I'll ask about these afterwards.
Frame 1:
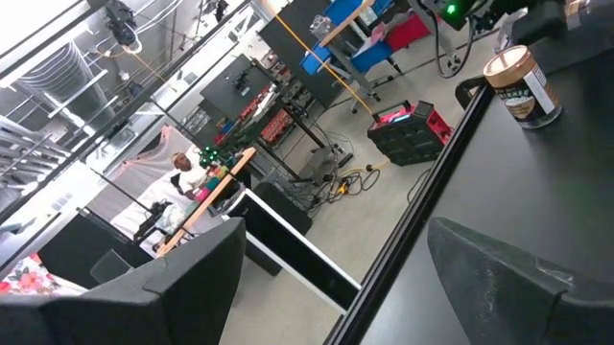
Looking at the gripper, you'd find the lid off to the right in this shot.
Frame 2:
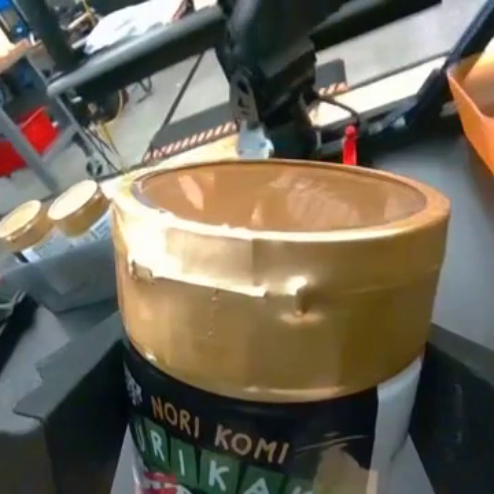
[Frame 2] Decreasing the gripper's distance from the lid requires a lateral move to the left.
